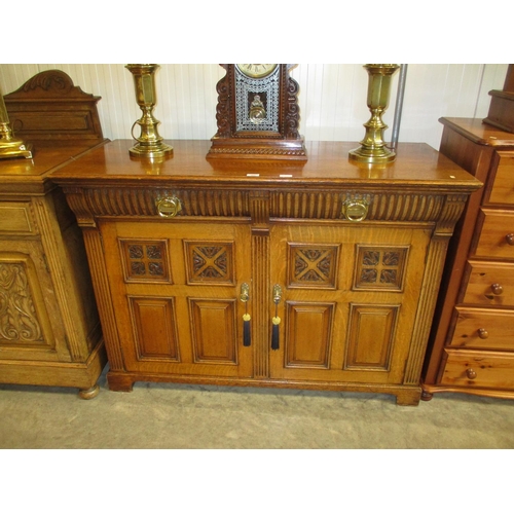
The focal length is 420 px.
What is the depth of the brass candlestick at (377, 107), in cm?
140.5
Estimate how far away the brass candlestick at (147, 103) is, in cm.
149.6
